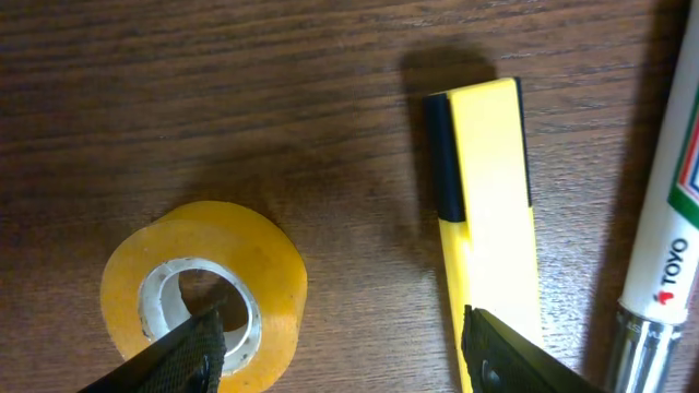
- the point at x=592, y=216 depth estimate: 10.9 cm.
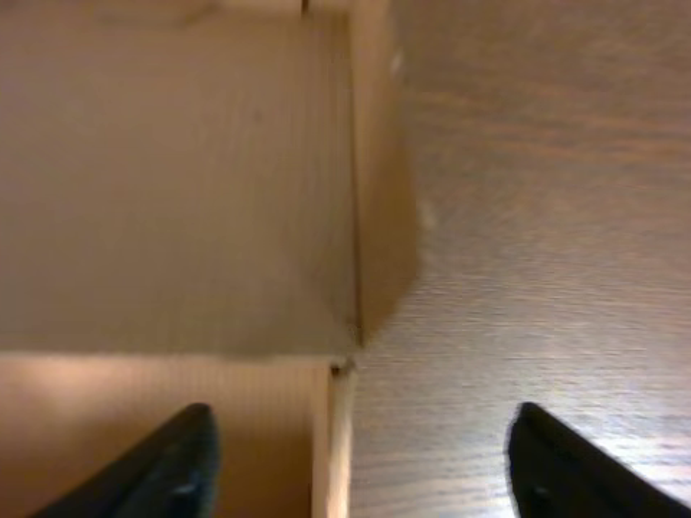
- the point at x=438, y=118 depth estimate: 19.3 cm.
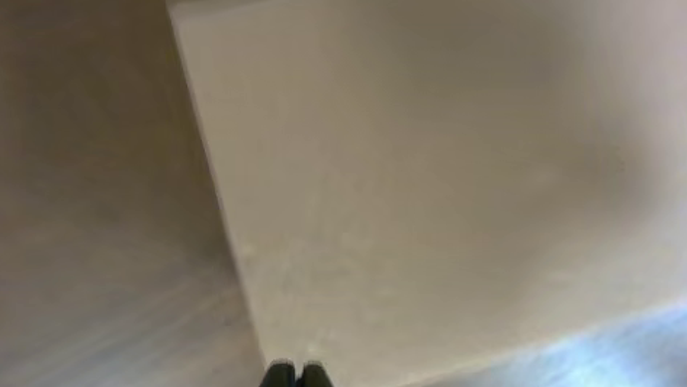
- the point at x=61, y=147 depth estimate: 23.6 cm.
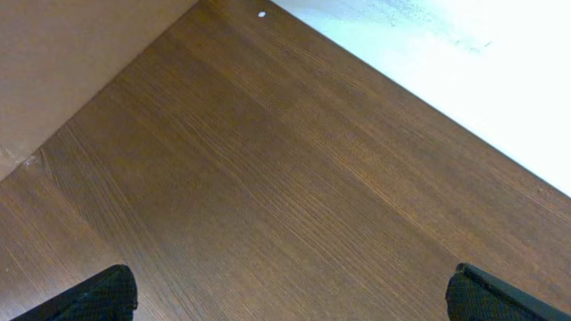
- the point at x=264, y=306 depth estimate: 38.6 cm.
